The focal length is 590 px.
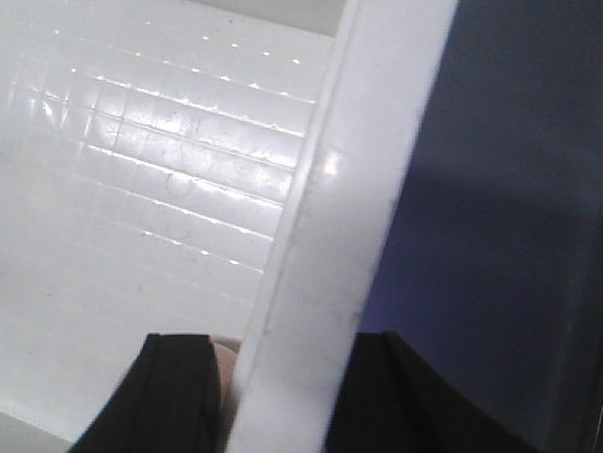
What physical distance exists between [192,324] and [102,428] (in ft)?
0.80

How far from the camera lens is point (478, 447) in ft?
0.26

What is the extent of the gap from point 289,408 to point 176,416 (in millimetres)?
16

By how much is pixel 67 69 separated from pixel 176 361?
287 millimetres

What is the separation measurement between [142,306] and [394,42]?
27.2 cm

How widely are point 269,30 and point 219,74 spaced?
0.04m

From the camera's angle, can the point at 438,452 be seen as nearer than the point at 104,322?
Yes

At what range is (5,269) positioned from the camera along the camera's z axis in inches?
13.37

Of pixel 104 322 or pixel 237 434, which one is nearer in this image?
pixel 237 434

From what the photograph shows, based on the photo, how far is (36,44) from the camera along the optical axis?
340mm

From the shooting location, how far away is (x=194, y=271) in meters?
0.33

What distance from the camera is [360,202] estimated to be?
8.7 centimetres

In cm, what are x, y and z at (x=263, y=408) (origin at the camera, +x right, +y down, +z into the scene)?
(-0.6, 2.6, 8.6)

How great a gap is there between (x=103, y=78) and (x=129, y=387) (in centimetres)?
27.8

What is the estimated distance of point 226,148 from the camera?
12.74 inches

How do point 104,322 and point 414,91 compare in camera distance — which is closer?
point 414,91

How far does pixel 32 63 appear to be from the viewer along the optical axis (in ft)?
1.12

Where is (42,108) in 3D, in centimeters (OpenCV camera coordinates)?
(-15.2, -6.9, 33.9)

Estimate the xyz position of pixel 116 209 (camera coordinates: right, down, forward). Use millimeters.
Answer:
(-105, -10, 332)

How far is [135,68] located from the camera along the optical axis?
32.9 centimetres

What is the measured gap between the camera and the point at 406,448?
0.268 feet
